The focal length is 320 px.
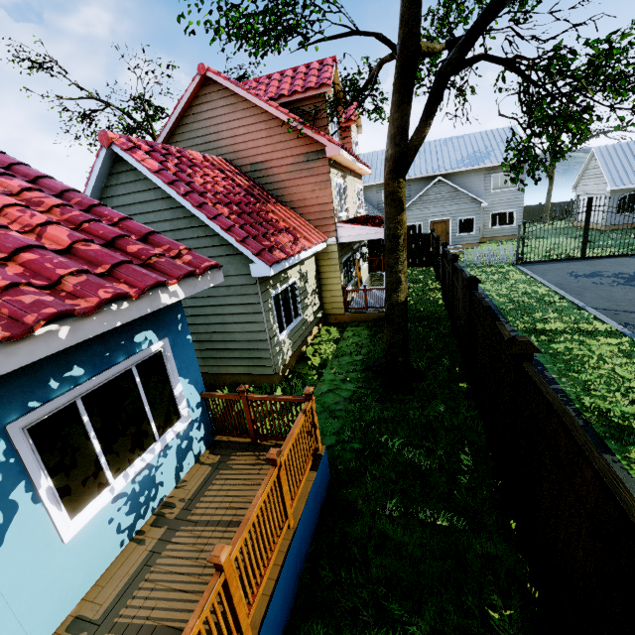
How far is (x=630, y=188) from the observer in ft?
80.8

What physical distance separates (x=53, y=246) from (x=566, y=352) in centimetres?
1107

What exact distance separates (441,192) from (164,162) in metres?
23.0

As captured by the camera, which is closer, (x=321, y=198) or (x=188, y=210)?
(x=188, y=210)

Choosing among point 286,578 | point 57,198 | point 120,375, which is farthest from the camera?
point 57,198

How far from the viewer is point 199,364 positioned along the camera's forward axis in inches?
359

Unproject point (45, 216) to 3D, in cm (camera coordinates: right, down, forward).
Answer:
(-326, -120, 380)

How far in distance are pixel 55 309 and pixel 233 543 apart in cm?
243

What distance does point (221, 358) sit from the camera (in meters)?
8.85

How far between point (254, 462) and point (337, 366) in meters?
4.68

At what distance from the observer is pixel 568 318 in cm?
1085

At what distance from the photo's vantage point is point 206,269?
14.5 ft

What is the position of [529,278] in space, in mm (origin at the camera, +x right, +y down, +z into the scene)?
(10748, -1989, 16109)

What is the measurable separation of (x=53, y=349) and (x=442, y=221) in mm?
27741

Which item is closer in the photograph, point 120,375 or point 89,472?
point 89,472

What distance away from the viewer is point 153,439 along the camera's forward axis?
14.2ft

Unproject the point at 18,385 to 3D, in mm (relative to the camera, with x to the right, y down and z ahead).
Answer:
(-2700, 613, 2865)

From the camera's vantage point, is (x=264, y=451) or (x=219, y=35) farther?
(x=219, y=35)

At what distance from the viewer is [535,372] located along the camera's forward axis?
3436 millimetres

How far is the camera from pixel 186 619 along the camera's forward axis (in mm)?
3033

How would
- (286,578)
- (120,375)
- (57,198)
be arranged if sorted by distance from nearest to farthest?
(286,578)
(120,375)
(57,198)

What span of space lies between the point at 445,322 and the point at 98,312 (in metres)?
10.8

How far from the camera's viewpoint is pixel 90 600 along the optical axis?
3303mm
